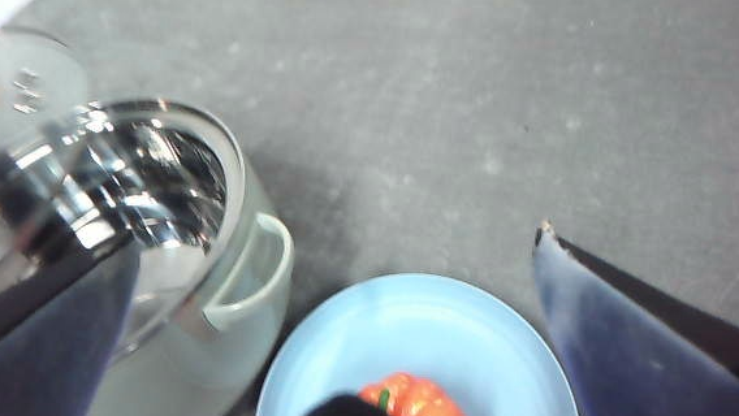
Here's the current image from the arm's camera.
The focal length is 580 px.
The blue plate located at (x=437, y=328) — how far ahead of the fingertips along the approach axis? around 227 mm
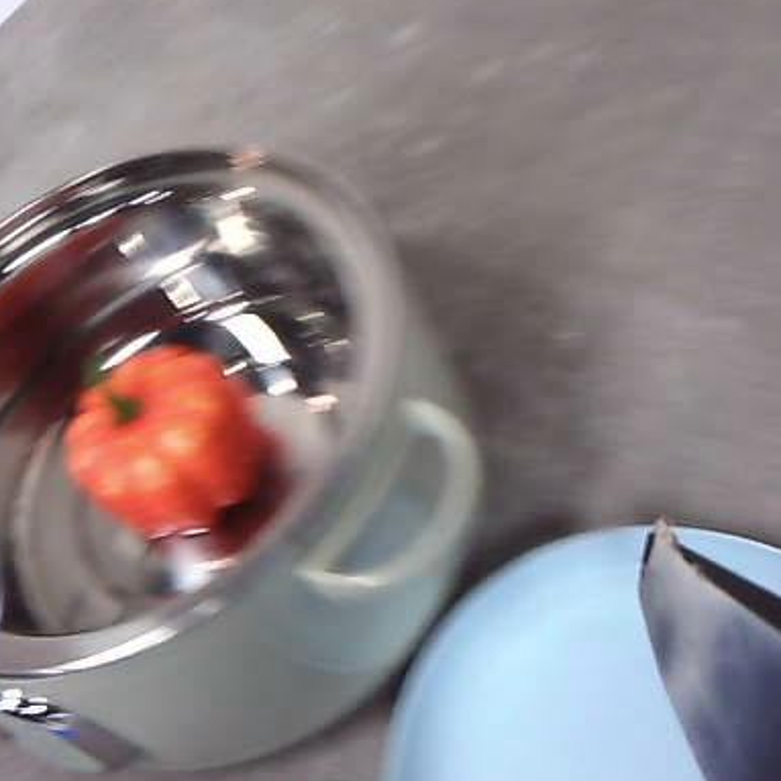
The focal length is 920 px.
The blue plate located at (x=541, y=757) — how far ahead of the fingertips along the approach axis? around 156 mm
